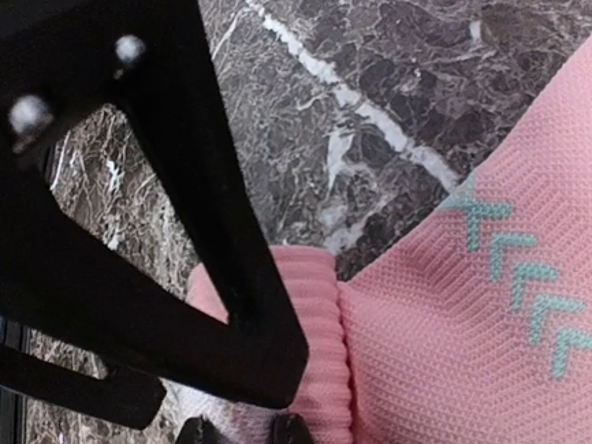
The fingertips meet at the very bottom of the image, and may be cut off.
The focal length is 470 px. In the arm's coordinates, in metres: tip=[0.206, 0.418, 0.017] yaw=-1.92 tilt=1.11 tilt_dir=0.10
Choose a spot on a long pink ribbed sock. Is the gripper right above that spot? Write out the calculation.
Long pink ribbed sock: pixel (512, 350)
Spot straight below the gripper: (244, 439)
Gap right in the image: about 0.056 m
Gap up in the image: about 0.013 m
Image right, in the arm's axes = (cos(yaw), sin(yaw)) = (cos(-1.92), sin(-1.92)) = (-0.342, -0.940)
Image up, in the arm's axes = (-sin(yaw), cos(yaw)) = (0.940, -0.342)
Move = gap right * image right + gap up * image up = 0.056 * (-0.342, -0.940) + 0.013 * (0.940, -0.342) = (-0.007, -0.057) m
New position = tip + move = (0.206, 0.418) + (-0.007, -0.057) = (0.199, 0.361) m
Length of the move = sqrt((-0.007)^2 + (-0.057)^2) = 0.057 m
Lined up (within 0.02 m)? 0.057 >= 0.02, so no
